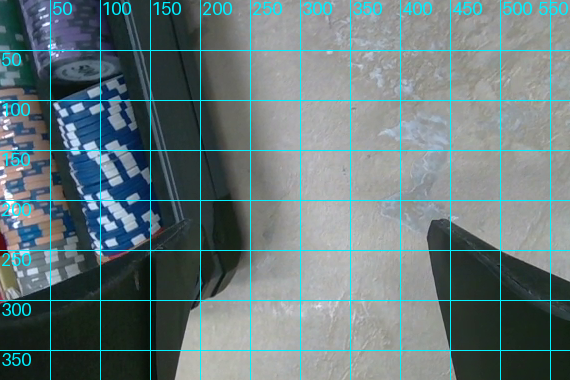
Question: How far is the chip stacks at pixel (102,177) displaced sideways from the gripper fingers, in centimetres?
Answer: left 9.5 cm

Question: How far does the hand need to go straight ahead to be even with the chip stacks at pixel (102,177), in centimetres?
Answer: 4.1 cm

